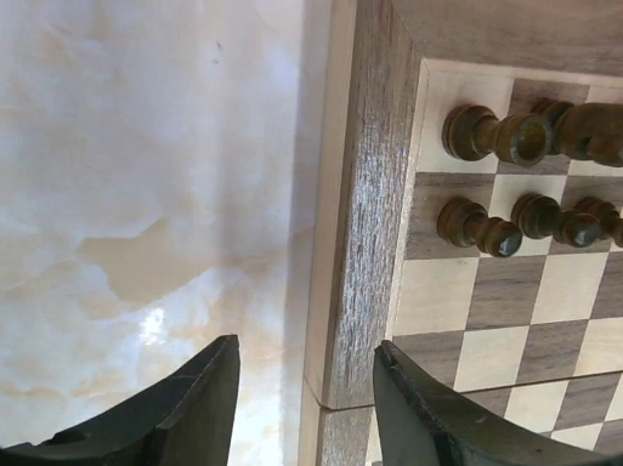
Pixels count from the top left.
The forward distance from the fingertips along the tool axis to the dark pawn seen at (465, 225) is 1.6 inches.
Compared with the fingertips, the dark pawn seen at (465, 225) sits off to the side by 2.2 inches right.
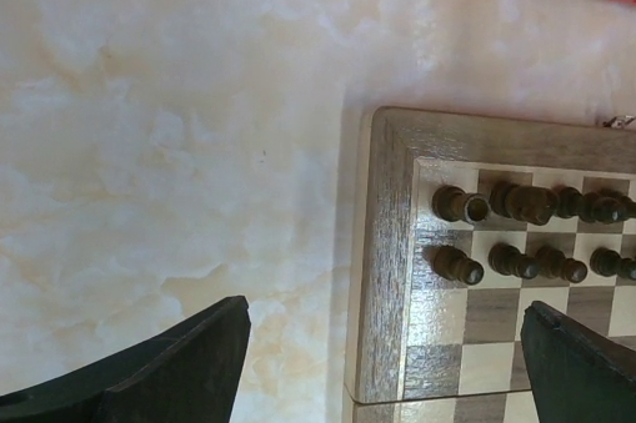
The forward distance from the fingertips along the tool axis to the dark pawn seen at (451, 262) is 2.4 inches.
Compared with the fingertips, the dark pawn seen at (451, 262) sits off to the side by 1.3 inches right.
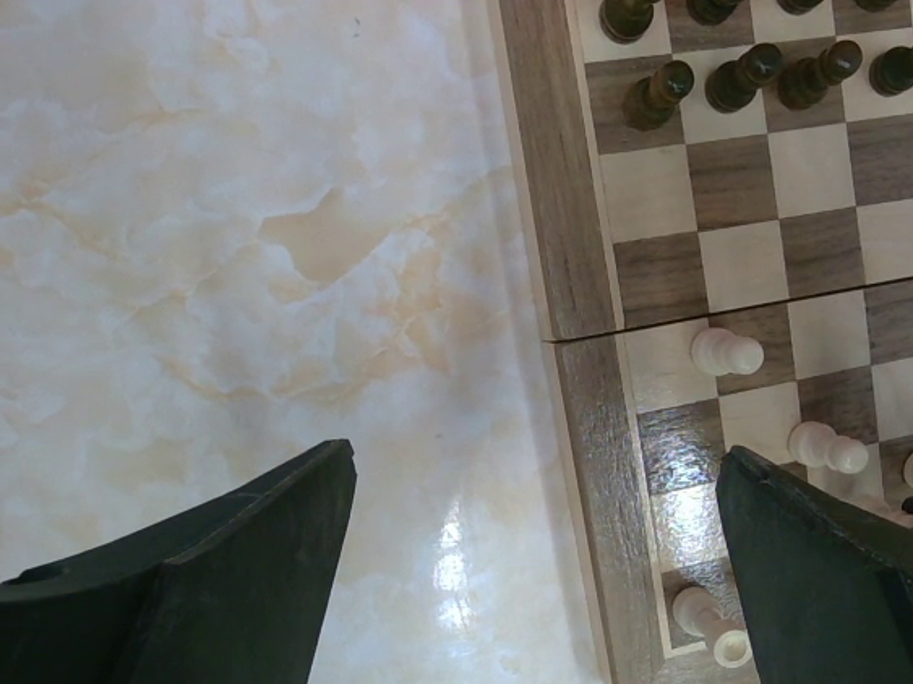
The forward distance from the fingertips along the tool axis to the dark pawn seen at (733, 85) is 4.8 inches.
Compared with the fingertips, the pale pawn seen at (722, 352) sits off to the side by 2.4 inches right.
